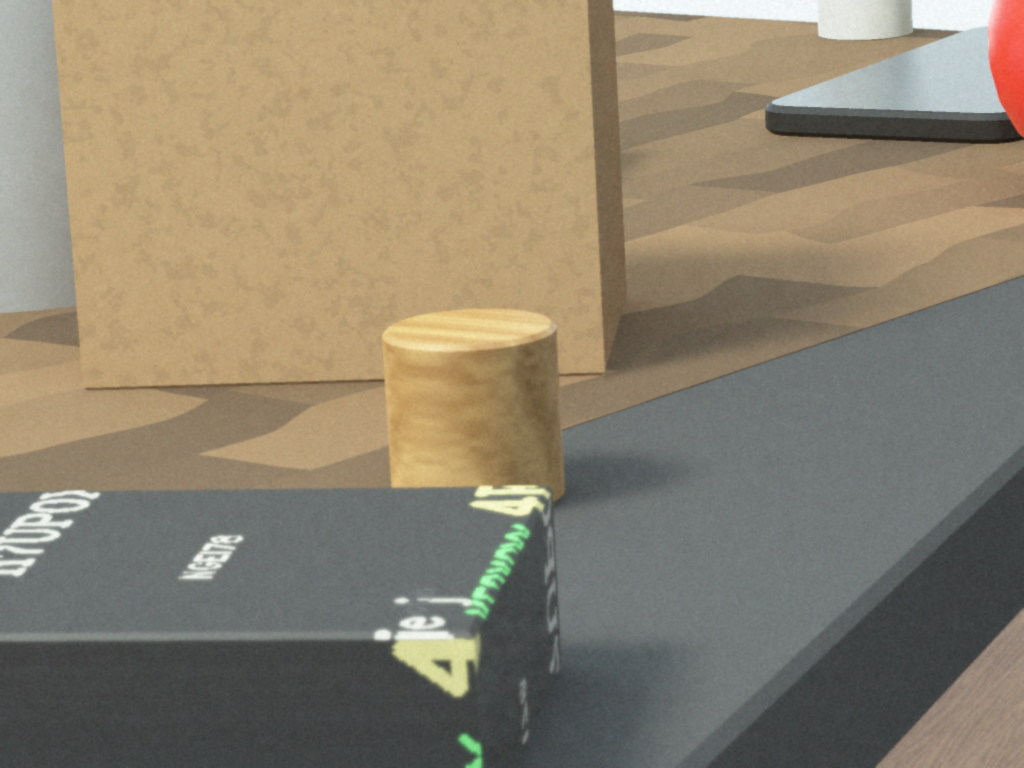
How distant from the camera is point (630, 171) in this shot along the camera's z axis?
94.9 centimetres

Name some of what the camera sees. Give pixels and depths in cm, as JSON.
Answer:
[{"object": "cylinder", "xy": [474, 400], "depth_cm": 61.9}]

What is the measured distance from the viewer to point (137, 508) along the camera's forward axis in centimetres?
53.5

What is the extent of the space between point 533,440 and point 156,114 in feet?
0.445

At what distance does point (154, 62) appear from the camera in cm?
71.7

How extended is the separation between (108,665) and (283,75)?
0.260m

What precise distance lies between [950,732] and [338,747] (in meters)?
2.124

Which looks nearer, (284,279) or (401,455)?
(401,455)

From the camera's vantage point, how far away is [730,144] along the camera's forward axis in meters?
0.981

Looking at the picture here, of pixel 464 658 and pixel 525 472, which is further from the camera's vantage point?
pixel 525 472

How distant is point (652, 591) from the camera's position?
579 mm

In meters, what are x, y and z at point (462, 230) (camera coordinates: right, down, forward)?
(-0.010, -0.030, 0.720)

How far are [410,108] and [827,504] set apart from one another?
0.139m

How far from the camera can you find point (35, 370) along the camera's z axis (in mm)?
756

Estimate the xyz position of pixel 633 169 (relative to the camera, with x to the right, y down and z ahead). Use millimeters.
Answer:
(32, -56, 952)

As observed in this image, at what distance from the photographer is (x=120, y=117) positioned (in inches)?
28.37

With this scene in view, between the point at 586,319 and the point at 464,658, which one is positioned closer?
the point at 464,658

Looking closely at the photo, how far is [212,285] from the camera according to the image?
727 millimetres
